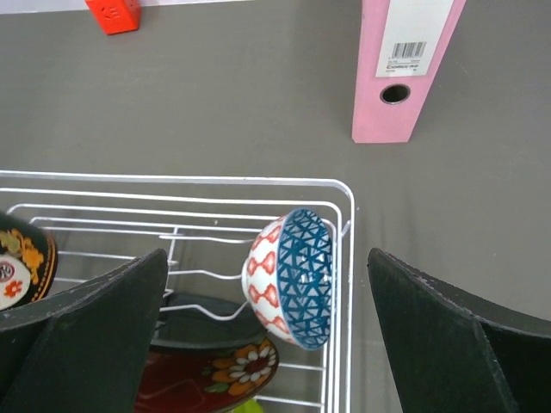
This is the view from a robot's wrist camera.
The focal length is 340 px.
<question>For a robot that picked up the patterned bowl near (301, 296), which way would it carry it to reach the black plate near (188, 335), left or right in the frame?</question>
<answer>Left</answer>
<question>Will the fingertips stop short of the patterned bowl near (301, 296) if the gripper is pushed forward 9 cm? Reply YES or NO.</question>
<answer>NO</answer>
